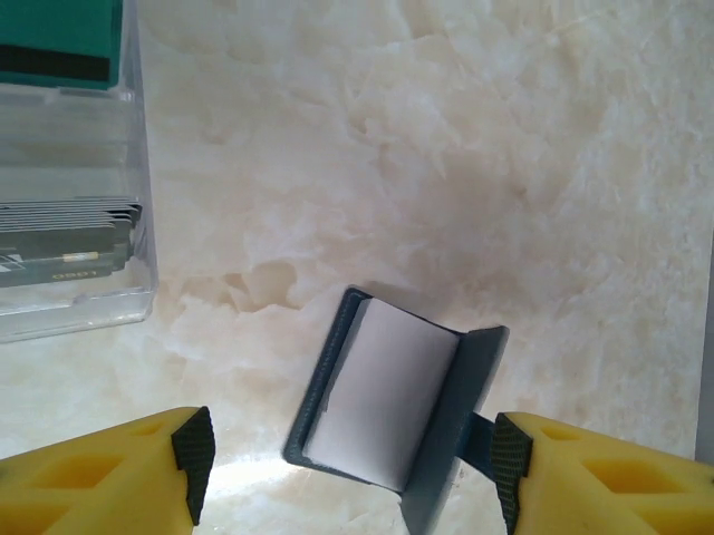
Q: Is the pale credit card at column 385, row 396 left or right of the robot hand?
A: Right
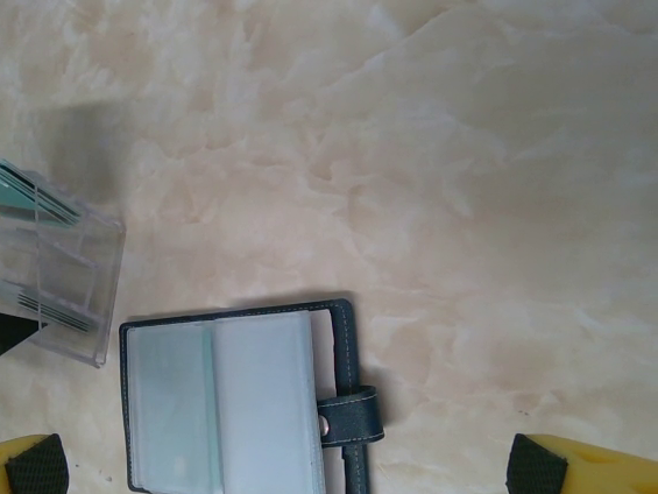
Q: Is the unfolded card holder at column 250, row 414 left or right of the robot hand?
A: Left
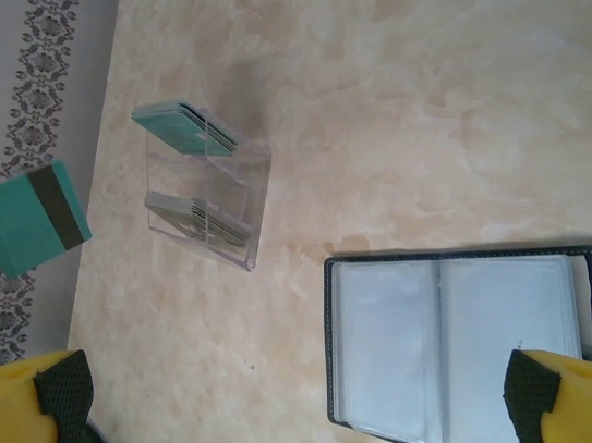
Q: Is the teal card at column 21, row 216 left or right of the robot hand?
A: Left
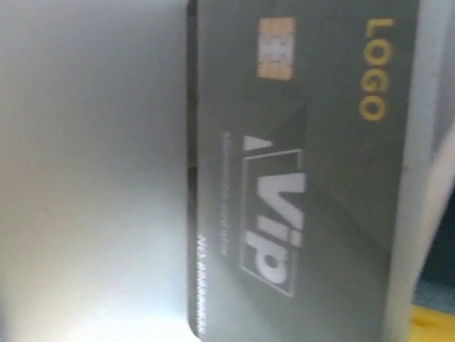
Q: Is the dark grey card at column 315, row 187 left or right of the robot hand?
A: Right
